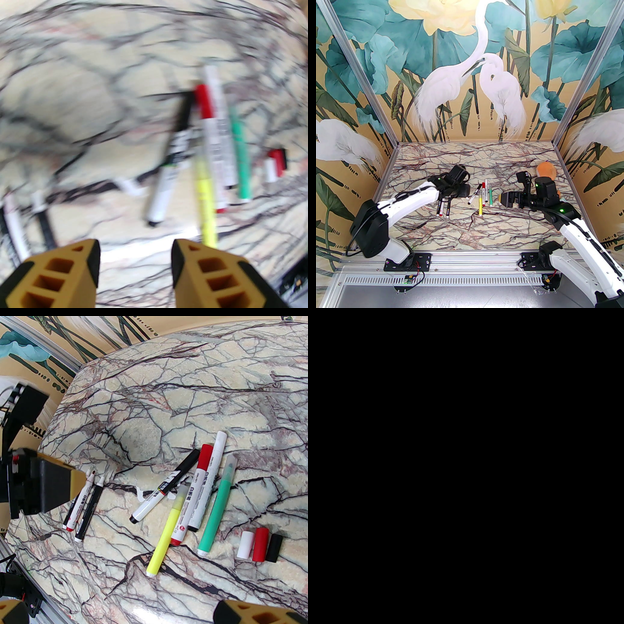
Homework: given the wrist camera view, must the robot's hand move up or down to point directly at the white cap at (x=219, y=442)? up
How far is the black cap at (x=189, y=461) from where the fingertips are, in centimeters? 25.3
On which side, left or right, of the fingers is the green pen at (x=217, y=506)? right
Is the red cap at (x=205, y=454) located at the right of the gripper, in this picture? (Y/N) Y
